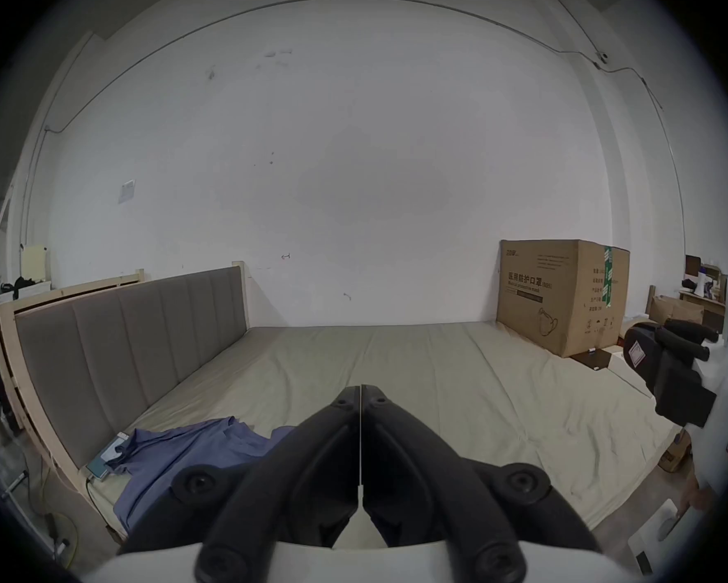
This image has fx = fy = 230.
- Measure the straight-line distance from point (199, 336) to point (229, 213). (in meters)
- 0.763 m
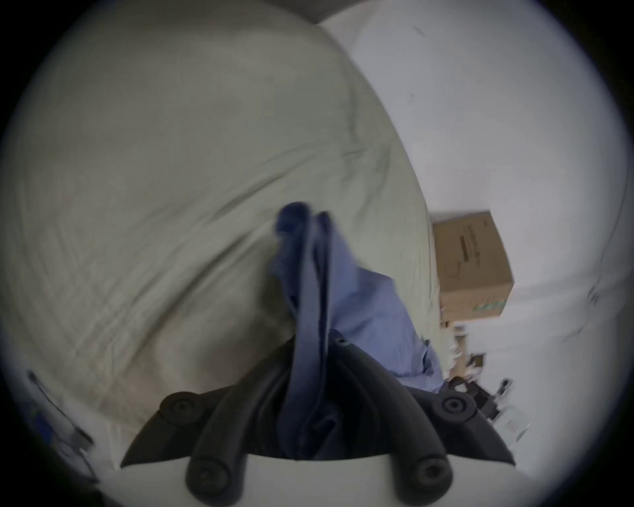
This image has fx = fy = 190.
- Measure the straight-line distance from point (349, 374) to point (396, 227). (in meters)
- 0.324 m
